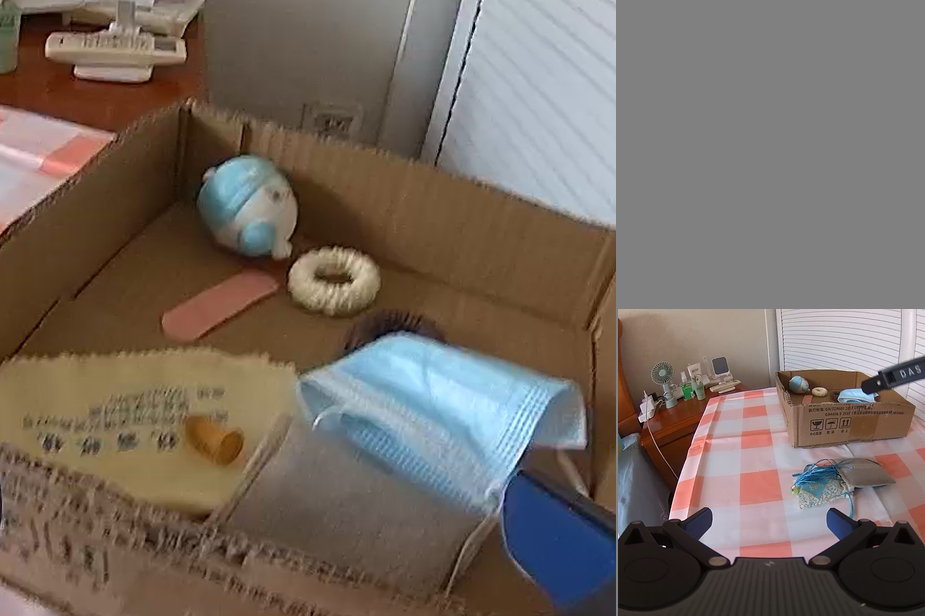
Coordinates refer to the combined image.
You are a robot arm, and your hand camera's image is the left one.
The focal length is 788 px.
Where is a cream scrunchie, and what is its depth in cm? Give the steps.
Pixel: (335, 282)
Opposite edges: (287, 282), (380, 282)
Size in pixels = 380 - 287 = 93 px
Actual size: about 4.6 cm
Depth = focal length * actual size / size in pixels = 788 * 4.6 / 93 = 39.0 cm
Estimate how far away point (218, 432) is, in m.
0.28
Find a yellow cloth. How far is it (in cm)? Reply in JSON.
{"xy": [93, 420], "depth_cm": 29.1}
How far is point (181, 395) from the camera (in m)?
0.31
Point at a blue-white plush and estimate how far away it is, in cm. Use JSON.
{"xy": [246, 210], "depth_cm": 37.5}
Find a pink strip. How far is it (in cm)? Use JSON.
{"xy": [217, 305], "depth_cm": 36.5}
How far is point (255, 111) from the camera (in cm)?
107.8
